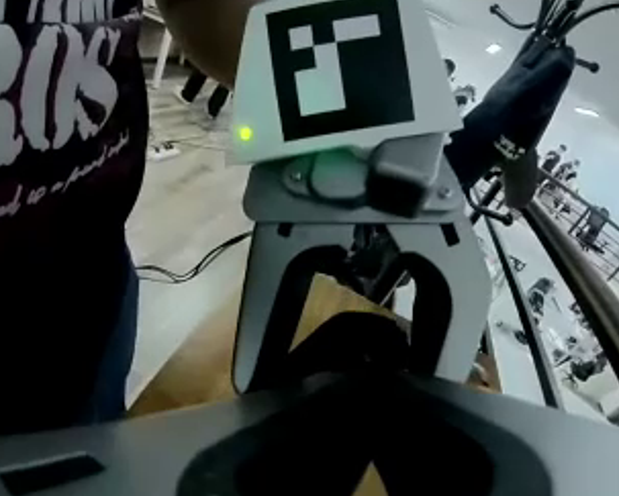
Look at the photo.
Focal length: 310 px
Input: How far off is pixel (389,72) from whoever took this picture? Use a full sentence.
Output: The z-distance from the camera to pixel (389,72) is 9.7 cm.
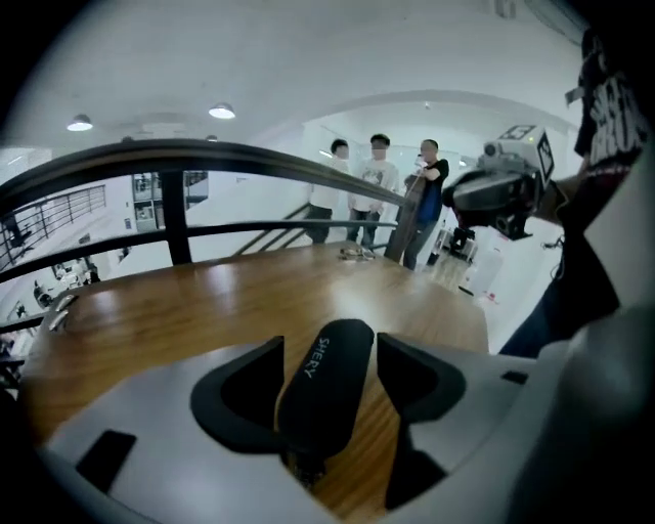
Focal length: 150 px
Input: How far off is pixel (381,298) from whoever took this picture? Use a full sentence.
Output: The z-distance from the camera to pixel (381,298) is 34.3 cm.
